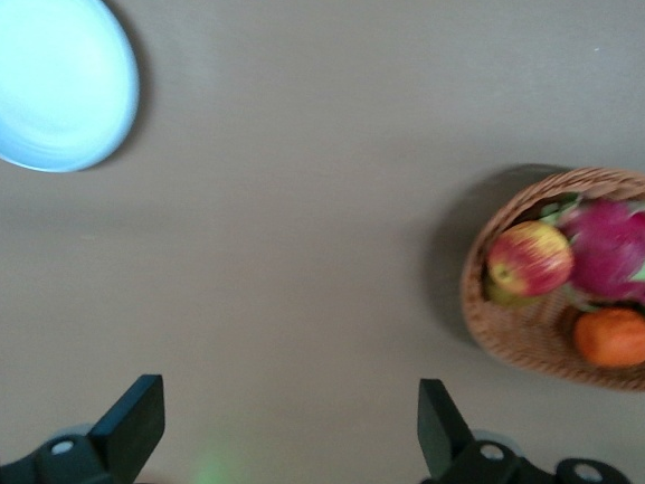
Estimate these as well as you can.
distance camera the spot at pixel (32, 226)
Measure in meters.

0.503 m

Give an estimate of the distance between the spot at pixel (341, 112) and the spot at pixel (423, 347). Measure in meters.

0.316 m

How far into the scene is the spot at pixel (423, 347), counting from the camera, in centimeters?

56.8 cm

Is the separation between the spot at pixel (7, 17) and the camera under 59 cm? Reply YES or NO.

YES

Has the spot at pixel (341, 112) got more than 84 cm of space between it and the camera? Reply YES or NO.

NO

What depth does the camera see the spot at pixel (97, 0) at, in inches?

16.0 in

